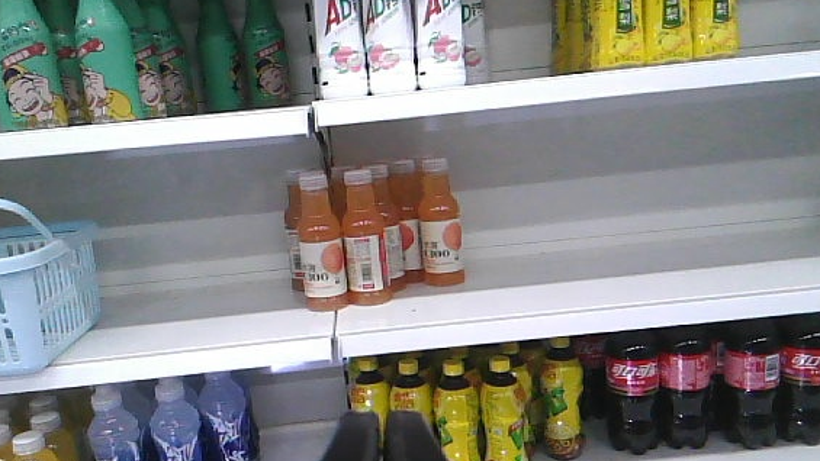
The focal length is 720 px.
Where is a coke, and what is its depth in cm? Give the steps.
Location: (630, 350)
Edges: (608, 393), (657, 392)
Size in pixels = sqrt((657 - 608)^2 + (393 - 392)^2) = 49 px
Physical size: about 7.3 cm
Distance from the camera = focal length * physical size / size in pixels = 720 * 7.3 / 49 = 107.3 cm
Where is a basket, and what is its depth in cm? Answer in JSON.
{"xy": [7, 293], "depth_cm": 86.5}
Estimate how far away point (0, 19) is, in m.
0.85
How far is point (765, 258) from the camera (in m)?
1.09
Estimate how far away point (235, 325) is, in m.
1.02
